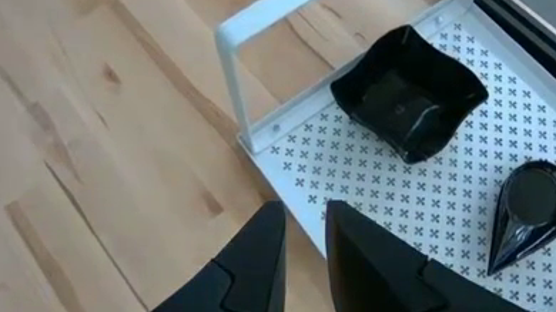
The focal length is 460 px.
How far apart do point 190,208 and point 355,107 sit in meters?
0.15

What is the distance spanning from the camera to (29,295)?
1.086ft

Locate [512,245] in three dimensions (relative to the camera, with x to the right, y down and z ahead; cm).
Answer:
(15.7, 6.0, 31.4)

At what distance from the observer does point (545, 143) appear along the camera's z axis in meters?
0.36

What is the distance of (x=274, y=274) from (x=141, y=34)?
37.5cm

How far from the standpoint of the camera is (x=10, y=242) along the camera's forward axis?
0.34 m

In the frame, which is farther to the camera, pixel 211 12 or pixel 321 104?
pixel 211 12

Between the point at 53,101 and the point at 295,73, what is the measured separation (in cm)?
20.4

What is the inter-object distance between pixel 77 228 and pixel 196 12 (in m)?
0.21

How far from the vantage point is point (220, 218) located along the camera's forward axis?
34.8 cm

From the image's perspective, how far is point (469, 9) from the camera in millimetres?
394

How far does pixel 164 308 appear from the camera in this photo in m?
0.06

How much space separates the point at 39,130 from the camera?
375mm

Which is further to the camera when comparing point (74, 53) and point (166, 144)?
point (74, 53)

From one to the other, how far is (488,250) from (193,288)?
0.32 m

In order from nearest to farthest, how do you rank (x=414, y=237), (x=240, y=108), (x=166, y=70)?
(x=240, y=108)
(x=414, y=237)
(x=166, y=70)

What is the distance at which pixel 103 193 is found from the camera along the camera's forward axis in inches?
14.02

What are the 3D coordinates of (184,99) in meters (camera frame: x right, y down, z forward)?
(-0.077, -0.047, 0.382)

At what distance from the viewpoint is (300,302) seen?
326mm

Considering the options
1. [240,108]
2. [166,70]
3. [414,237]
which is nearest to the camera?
[240,108]

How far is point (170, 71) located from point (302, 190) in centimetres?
15.2

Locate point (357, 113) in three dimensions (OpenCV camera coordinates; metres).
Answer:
(0.061, -0.033, 0.358)

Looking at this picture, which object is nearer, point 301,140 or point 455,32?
point 301,140
